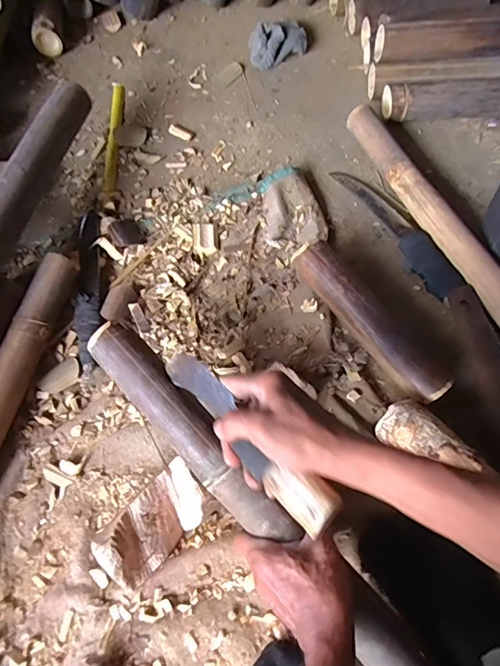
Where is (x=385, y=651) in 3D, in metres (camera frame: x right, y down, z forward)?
(0.127, 0.298, 0.417)

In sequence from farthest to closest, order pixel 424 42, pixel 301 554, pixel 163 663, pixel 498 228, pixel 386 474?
pixel 424 42 > pixel 498 228 > pixel 163 663 > pixel 301 554 > pixel 386 474

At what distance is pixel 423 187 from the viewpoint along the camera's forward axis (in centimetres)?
66.4

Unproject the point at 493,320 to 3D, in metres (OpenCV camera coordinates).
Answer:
(0.338, -0.018, 0.617)

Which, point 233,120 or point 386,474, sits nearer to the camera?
point 386,474

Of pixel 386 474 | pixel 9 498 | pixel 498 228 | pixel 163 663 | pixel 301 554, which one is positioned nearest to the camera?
pixel 386 474

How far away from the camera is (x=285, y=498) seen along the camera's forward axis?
38.1cm

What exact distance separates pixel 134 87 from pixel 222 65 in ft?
0.561

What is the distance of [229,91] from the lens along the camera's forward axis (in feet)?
2.686

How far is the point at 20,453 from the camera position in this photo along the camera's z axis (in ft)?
1.836

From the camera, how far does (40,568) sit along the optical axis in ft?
1.678

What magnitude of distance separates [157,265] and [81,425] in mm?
254

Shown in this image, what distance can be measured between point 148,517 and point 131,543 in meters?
0.031

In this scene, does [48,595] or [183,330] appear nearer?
[48,595]

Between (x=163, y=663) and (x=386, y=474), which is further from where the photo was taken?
(x=163, y=663)

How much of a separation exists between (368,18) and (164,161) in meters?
0.459

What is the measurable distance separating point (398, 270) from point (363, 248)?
0.062 m

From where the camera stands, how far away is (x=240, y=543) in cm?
46.0

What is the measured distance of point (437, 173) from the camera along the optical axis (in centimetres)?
73.3

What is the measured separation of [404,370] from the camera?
1.857ft

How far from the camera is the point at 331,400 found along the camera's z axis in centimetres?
57.7

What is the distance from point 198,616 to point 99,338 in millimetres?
327

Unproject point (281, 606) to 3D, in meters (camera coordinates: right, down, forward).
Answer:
(0.029, 0.254, 0.415)
